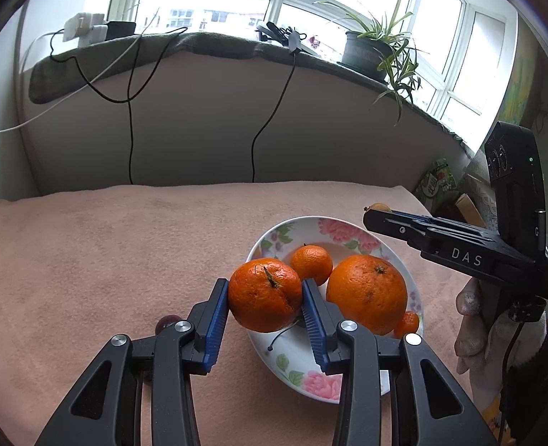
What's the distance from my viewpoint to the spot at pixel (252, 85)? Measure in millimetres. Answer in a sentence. I'd say 319mm.
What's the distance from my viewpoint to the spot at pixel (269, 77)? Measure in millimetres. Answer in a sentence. I'd say 319mm.
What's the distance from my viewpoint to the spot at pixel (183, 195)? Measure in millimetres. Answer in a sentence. I'd say 248mm.
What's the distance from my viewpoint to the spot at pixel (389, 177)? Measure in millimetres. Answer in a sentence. I'd say 629mm.
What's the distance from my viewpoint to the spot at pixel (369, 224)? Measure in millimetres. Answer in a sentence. I'd say 174mm.
